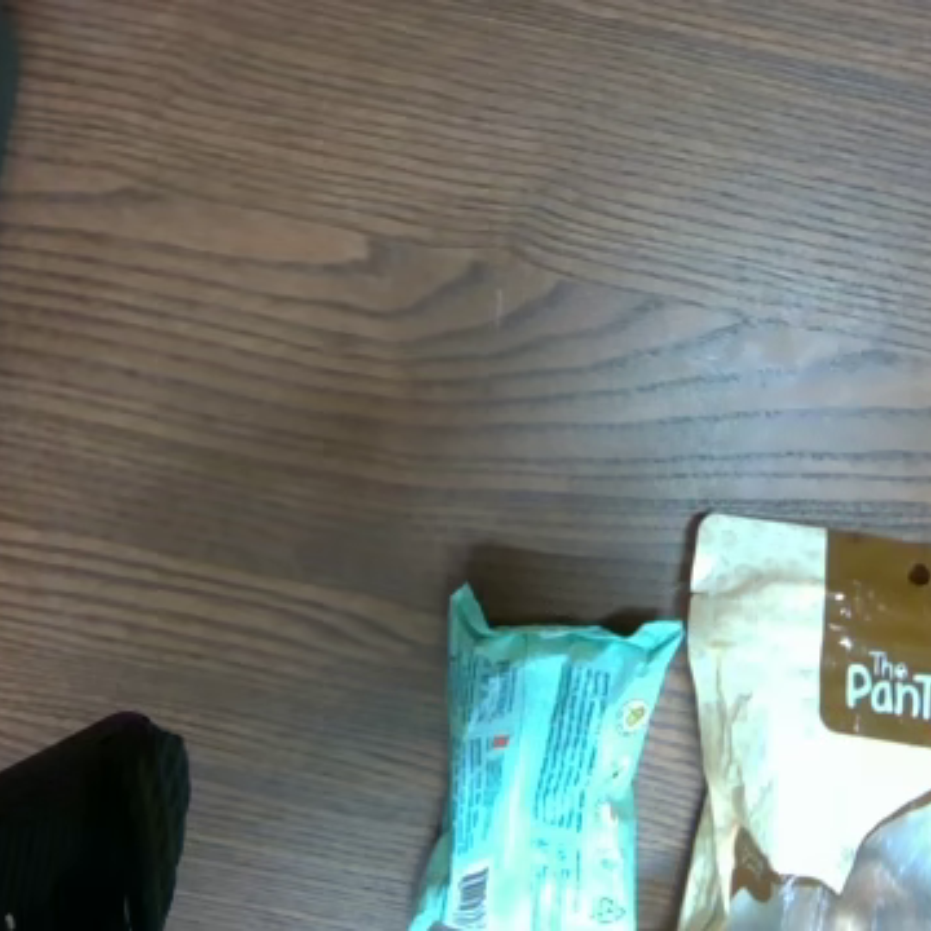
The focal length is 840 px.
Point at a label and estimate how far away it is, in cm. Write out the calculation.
Location: (919, 606)
Edge pixels: (907, 743), (927, 550)
Span in the image = sqrt((927 - 907)^2 + (743 - 550)^2) = 194 px
Actual span ≈ 6.5 cm
Depth = focal length * actual span / span in the image = 840 * 6.5 / 194 = 28.1 cm
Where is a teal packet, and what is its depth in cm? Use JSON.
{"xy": [552, 686], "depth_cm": 26.7}
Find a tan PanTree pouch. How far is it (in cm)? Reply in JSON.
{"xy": [877, 647], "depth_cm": 27.3}
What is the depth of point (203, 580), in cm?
29.3
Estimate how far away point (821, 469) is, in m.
0.295
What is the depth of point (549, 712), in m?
0.269
